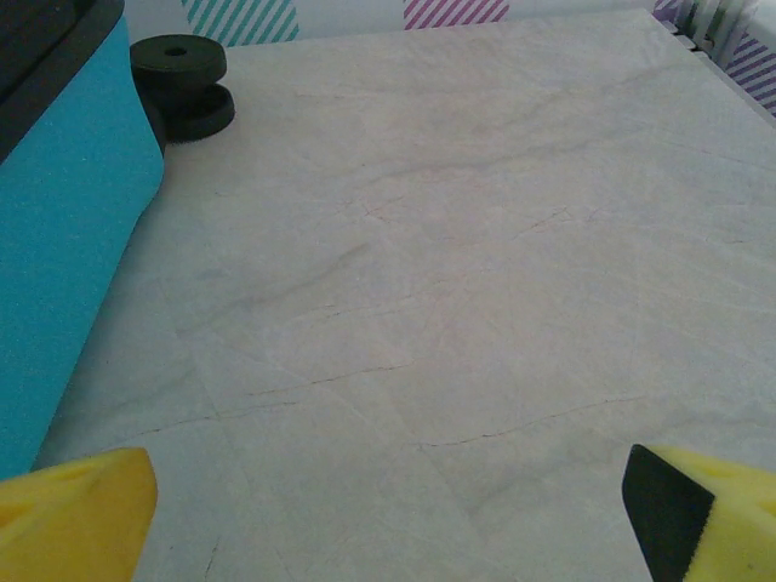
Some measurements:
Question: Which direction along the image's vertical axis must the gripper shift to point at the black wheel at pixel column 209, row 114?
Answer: up

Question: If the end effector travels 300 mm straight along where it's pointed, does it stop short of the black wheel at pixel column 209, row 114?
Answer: No

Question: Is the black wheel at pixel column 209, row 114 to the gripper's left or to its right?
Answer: left

